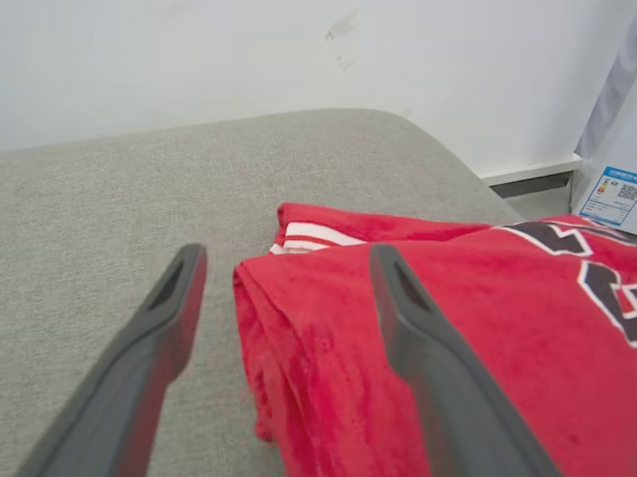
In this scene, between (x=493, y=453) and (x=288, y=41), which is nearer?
(x=493, y=453)

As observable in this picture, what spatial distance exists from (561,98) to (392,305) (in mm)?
809

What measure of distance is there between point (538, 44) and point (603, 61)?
14.8 cm

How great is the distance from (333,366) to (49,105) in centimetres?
54.6

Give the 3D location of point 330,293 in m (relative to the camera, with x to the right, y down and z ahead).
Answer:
(0.005, 0.023, 0.177)

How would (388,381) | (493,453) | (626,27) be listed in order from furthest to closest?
(626,27) → (388,381) → (493,453)

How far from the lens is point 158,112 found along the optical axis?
55.1 cm

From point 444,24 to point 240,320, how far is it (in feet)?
1.858

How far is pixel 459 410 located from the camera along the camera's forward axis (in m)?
0.069

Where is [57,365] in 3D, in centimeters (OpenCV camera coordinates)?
(-11.9, 5.9, 17.9)

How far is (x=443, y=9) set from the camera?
1.893 feet

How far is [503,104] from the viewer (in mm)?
712

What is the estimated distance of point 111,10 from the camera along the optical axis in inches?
18.08

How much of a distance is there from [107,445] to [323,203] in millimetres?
233

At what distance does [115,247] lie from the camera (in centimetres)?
23.7

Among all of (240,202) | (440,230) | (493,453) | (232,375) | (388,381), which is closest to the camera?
(493,453)

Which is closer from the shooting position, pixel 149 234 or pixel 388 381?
pixel 388 381

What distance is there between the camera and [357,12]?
547mm

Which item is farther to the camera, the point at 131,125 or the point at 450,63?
the point at 450,63

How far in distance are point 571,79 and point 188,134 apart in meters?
0.670

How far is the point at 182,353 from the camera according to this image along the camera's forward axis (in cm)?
8.4

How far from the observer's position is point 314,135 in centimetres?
36.7

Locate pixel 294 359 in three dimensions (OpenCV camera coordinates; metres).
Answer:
(-0.009, 0.044, 0.151)
